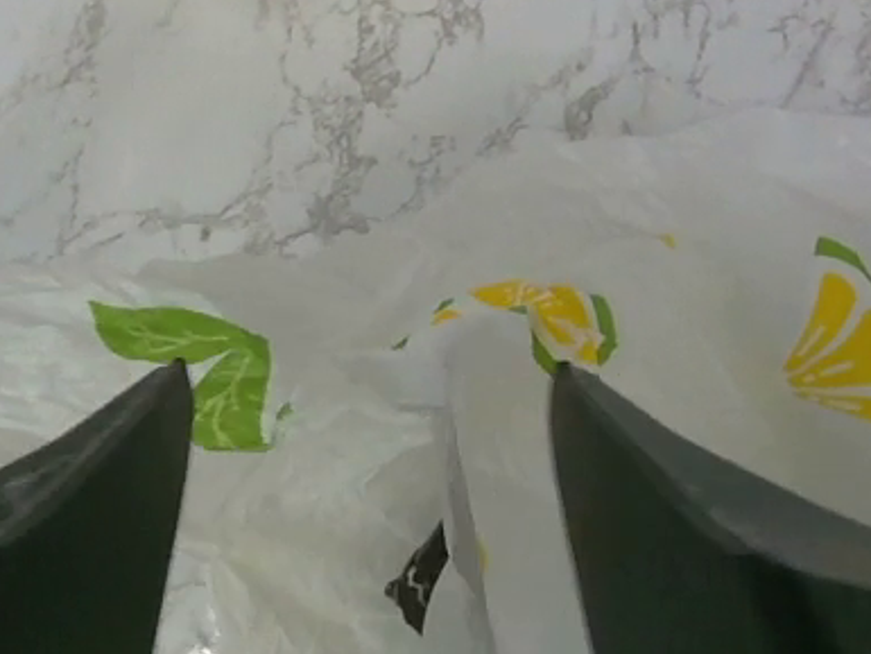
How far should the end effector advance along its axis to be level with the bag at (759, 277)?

14.5 centimeters

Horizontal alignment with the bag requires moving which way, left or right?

Right

